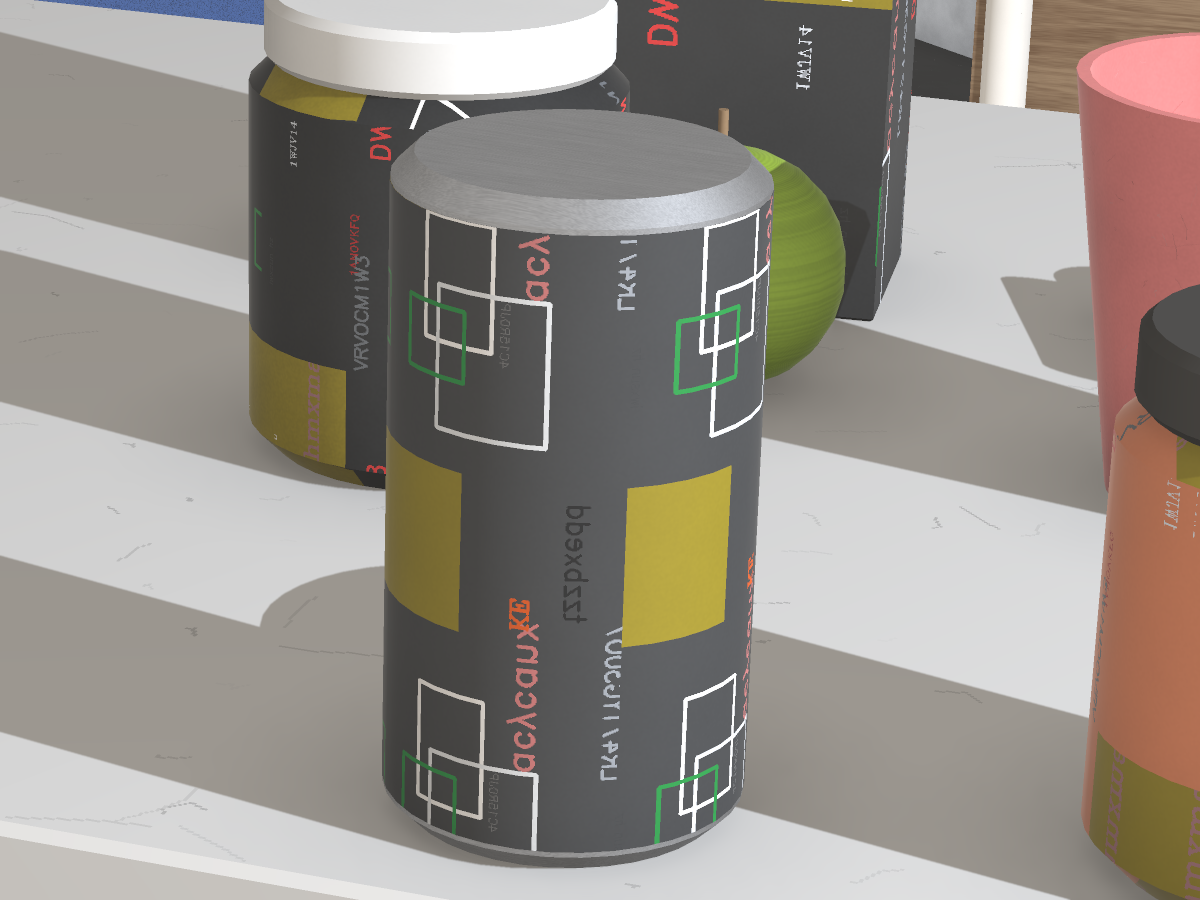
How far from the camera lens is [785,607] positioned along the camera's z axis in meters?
0.756

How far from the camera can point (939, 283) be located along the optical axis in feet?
3.190

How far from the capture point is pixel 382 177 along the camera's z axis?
0.783 m

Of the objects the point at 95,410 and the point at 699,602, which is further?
the point at 95,410

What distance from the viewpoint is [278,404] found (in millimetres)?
817

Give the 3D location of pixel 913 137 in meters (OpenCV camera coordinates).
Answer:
(0.096, -0.095, 1.112)

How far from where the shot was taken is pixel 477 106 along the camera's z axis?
2.564 feet

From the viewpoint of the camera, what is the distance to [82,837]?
646mm

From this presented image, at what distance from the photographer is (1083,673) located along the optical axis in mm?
729

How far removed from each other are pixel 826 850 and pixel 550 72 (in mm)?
211

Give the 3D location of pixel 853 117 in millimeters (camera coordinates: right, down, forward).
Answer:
(64, -84, 921)

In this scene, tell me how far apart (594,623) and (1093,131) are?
0.223m

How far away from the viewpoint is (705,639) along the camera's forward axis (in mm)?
632

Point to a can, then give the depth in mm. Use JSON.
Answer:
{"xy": [572, 481], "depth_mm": 611}

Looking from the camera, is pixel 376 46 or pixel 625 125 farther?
pixel 376 46

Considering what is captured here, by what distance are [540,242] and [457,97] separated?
18.8 centimetres

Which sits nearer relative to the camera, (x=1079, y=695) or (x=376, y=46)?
(x=1079, y=695)

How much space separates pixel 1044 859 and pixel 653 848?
71 millimetres
